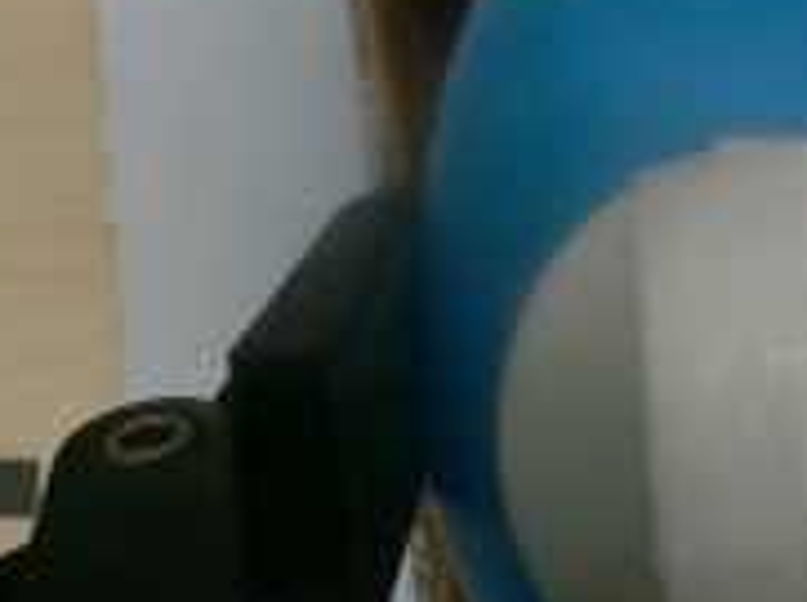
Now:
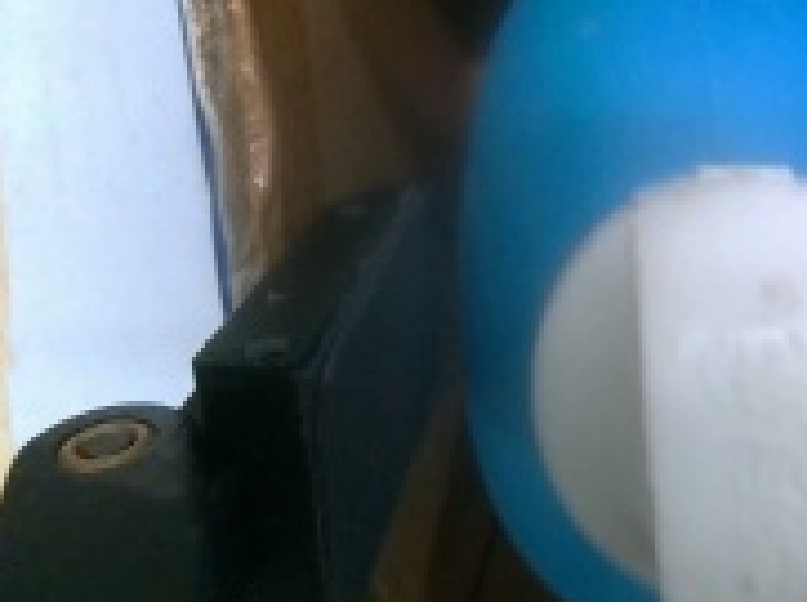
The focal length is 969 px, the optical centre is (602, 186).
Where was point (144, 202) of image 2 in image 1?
[233, 274]
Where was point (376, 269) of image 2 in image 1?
on the gripper
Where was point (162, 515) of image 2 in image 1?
on the gripper
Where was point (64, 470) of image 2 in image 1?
on the gripper
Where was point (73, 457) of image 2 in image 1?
on the gripper
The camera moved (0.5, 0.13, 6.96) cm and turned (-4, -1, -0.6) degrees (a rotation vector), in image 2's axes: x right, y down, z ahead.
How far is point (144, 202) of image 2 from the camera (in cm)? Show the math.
In image 1: (233, 274)
Lens distortion: small
Without the rotation = (233, 274) rotated by (4, 1, 0.6) degrees = (253, 202)
Parallax in x = 253 − 144 = 109 px
Pixels from centre = 253 − 602 = -349 px
Depth = (focal length × move right − pixels from centre × move ahead) ÷ parallax = (969 × 0.5 − (-349) × 6.96) ÷ 109 = (484.5 − (-2429.04)) ÷ 109 = 2913.54 ÷ 109 = 26.7 cm
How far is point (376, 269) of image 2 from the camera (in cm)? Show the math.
In image 1: it moves with the camera, so can't triangulate
Depth ≈ 8.2 cm
